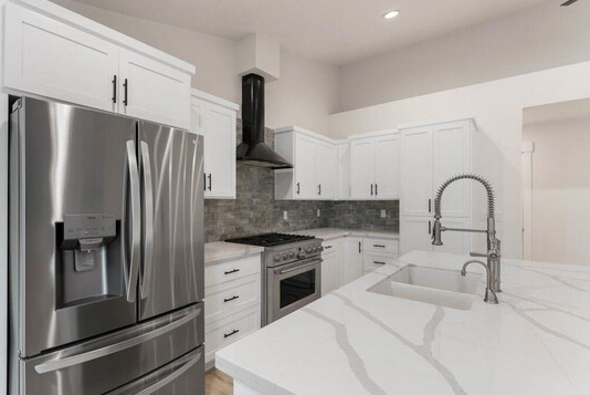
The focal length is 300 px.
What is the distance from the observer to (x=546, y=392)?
26.5 inches

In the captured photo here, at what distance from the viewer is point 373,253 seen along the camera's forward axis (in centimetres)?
414

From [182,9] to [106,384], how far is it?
2.98 metres

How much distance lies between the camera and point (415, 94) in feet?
14.8

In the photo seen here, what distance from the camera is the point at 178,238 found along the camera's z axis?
1.77 meters

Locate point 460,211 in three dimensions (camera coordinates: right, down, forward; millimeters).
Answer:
(1861, 170, 3556)

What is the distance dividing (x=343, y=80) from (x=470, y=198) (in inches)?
114

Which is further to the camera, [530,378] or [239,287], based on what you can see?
[239,287]

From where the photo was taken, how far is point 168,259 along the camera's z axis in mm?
1709

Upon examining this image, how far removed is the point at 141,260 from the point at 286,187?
8.31 ft

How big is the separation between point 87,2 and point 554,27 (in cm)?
469

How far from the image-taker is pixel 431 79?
438 cm

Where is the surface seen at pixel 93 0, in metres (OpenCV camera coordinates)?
(-1.59, -1.54, 2.34)

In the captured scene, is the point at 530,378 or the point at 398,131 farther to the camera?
the point at 398,131

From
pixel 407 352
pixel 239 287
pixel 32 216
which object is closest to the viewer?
pixel 407 352

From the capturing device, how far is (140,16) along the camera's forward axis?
2.69 metres

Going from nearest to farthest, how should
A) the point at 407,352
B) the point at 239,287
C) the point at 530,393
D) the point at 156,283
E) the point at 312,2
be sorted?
1. the point at 530,393
2. the point at 407,352
3. the point at 156,283
4. the point at 239,287
5. the point at 312,2

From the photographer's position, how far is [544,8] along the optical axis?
3663mm

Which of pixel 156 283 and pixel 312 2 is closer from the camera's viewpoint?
pixel 156 283

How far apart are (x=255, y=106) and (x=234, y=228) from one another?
1.44 meters

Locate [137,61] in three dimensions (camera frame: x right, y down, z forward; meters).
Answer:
(-0.98, -0.84, 1.85)

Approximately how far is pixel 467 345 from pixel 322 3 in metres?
3.26

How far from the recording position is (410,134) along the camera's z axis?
3.92m
